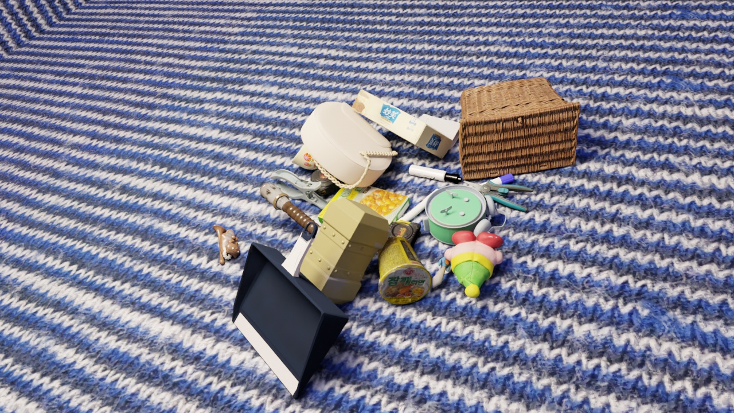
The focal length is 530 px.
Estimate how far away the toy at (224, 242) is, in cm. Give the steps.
Edge pixels: (216, 224), (223, 265)
Real span ≈ 9.2 cm
Span in pixels = √((223 - 216)² + (265 - 224)²) = 42 px
Depth = focal length · real span / span in pixels = 530 · 9.2 / 42 = 116.1 cm
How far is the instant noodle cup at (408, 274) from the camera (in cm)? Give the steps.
Edge pixels: (401, 237), (401, 304)
Real span ≈ 13.0 cm
Span in pixels = 304 - 237 = 67 px
Depth = focal length · real span / span in pixels = 530 · 13.0 / 67 = 102.8 cm
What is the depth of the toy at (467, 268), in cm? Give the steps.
Edge pixels: (490, 232), (466, 295)
Real span ≈ 12.6 cm
Span in pixels = √((490 - 466)² + (295 - 232)²) = 67 px
Depth = focal length · real span / span in pixels = 530 · 12.6 / 67 = 99.7 cm
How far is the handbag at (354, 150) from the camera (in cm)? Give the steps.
Edge pixels: (308, 116), (378, 178)
Real span ≈ 21.5 cm
Span in pixels = √((378 - 308)² + (178 - 116)²) = 94 px
Depth = focal length · real span / span in pixels = 530 · 21.5 / 94 = 121.2 cm
